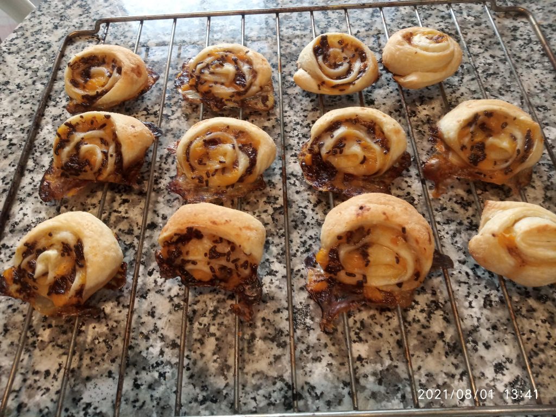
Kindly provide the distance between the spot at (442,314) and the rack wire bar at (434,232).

Straight line: 0.062 m.

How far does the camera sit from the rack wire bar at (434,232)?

Roughly 0.429 m from the viewpoint.

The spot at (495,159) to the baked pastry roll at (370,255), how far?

Around 0.136 m, point to point.

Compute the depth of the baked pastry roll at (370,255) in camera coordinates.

0.405 m.

